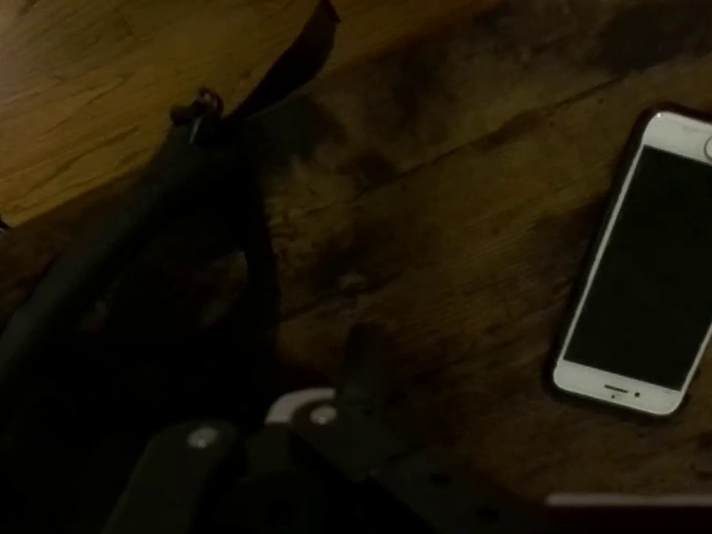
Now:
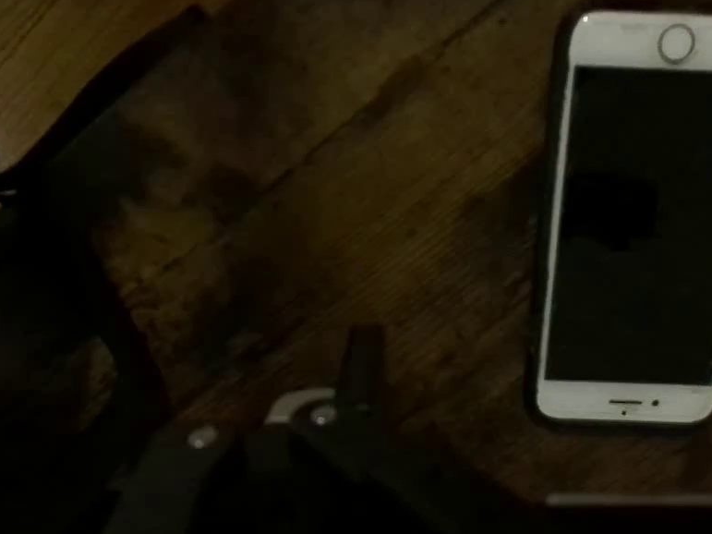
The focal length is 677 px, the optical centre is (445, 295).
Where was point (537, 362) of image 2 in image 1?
[561, 345]
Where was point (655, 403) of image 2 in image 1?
[636, 394]
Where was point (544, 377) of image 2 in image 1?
[563, 357]
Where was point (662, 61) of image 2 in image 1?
[704, 157]
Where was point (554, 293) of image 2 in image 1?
[586, 298]
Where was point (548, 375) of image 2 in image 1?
[566, 356]
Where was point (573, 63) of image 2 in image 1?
[644, 143]
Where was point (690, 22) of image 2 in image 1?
out of view
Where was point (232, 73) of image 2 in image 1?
[401, 87]
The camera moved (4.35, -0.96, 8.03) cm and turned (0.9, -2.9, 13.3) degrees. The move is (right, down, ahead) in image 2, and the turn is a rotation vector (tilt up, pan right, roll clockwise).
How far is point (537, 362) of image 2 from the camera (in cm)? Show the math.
In image 1: (561, 345)
Lens distortion: small
Corrected for the turn = (561, 345) rotated by (-0.9, 2.9, -13.3) degrees = (606, 324)
Parallax in x = 606 - 537 = 69 px
Pixels from centre = 606 - 445 = 161 px
Depth = (focal length * move right - pixels from centre * move ahead) / parallax = (677 * 4.35 - 161 * 8.03) / 69 = (2944.95 - 1292.83) / 69 = 1652.12 / 69 = 23.9 cm
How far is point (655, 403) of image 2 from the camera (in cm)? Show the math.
In image 1: (636, 394)
Lens distortion: small
Corrected for the turn = (636, 394) rotated by (-0.9, 2.9, -13.3) degrees = (693, 355)
Parallax in y = 355 - 403 = -48 px
Pixels from centre = 355 - 295 = 60 px
Depth = (focal length * move down - pixels from centre * move ahead) / parallax = (677 * (-0.96) - 60 * 8.03) / (-48) = (-649.92 - 481.8) / (-48) = -1131.72 / (-48) = 23.6 cm
